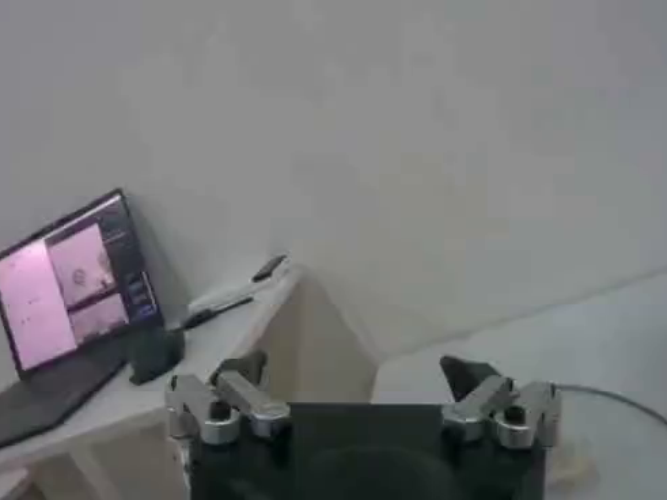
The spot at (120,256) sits 81 cm from the camera.
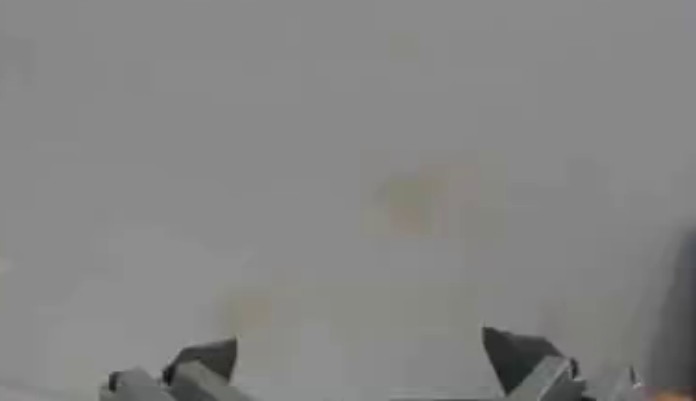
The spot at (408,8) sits 73 cm from the camera.
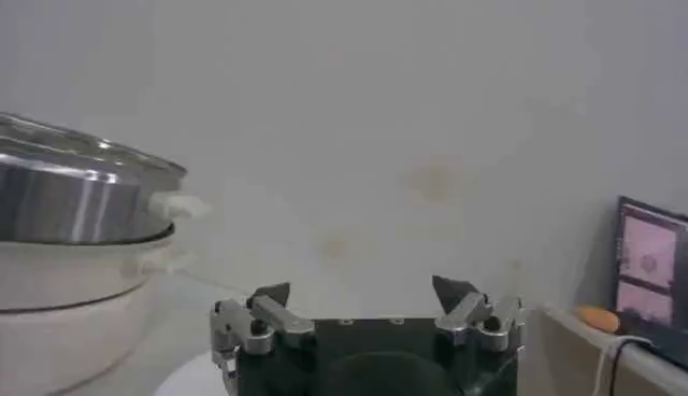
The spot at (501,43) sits 71 cm from the camera.
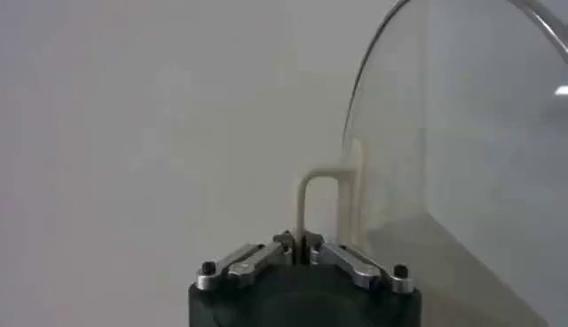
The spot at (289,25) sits 53 cm from the camera.
